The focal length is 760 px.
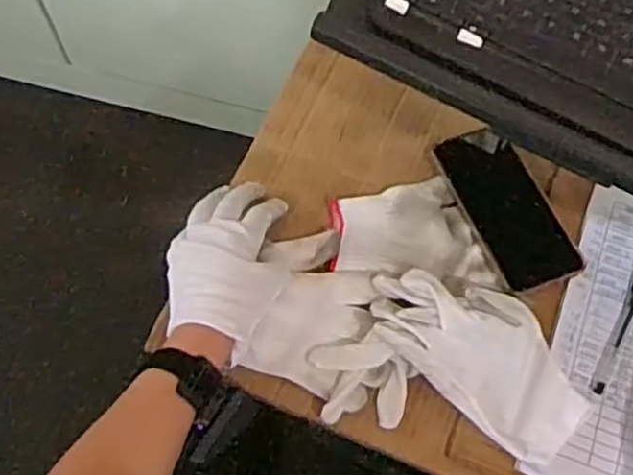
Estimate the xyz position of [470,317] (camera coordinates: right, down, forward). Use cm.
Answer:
(12.4, 6.4, 60.7)

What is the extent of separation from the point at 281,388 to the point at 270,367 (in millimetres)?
19

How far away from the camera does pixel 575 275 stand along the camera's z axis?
2.154 feet

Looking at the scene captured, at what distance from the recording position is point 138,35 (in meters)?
1.19

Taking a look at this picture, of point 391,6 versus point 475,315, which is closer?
point 391,6

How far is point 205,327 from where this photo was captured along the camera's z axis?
0.59 metres

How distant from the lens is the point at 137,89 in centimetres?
128.2

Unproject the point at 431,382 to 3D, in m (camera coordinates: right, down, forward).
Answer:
(0.093, 0.117, 0.610)

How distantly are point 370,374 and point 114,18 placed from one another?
0.79 meters

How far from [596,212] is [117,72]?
855 millimetres

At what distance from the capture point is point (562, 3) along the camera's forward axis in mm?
532

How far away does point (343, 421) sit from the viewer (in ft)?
1.99

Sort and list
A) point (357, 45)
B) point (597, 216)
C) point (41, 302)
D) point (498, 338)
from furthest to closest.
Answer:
point (41, 302) → point (597, 216) → point (498, 338) → point (357, 45)

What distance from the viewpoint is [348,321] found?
646 millimetres

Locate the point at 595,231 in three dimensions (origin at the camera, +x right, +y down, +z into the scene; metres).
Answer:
(0.249, -0.005, 0.673)

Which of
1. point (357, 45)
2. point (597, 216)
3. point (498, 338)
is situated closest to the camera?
point (357, 45)

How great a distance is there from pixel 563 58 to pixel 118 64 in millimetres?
889

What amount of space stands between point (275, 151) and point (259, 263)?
0.444 ft

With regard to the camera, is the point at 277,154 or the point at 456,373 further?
the point at 277,154

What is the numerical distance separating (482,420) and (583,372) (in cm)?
9.7

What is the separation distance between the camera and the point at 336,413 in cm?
60.8

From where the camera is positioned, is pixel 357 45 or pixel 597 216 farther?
pixel 597 216

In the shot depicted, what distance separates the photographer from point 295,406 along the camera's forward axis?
0.61 m
